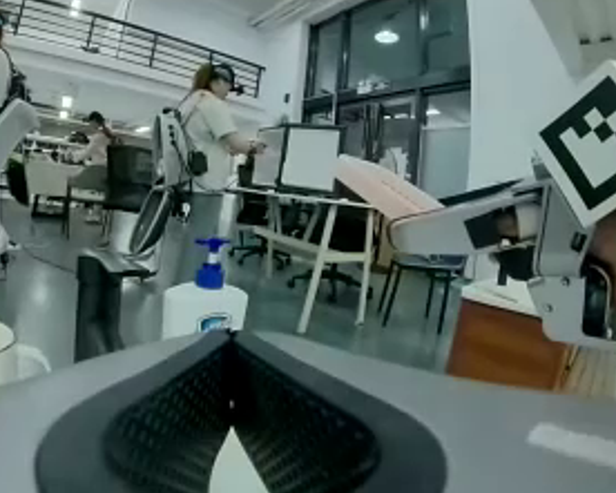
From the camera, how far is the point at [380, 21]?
Its depth is about 5.07 m.

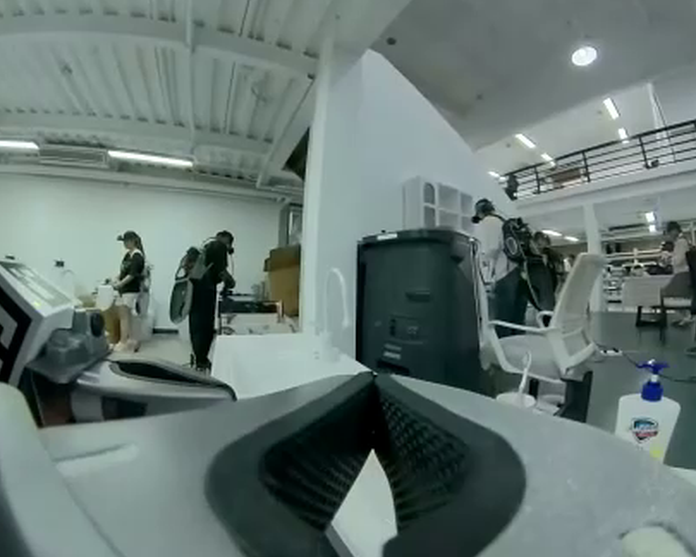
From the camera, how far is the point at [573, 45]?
Its depth is about 2.73 m.

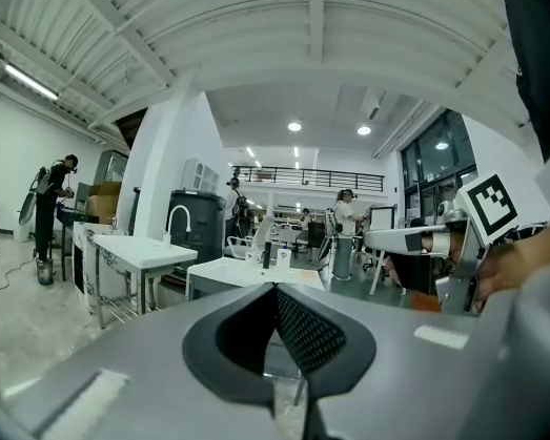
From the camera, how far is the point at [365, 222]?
Its depth is about 2.63 m.

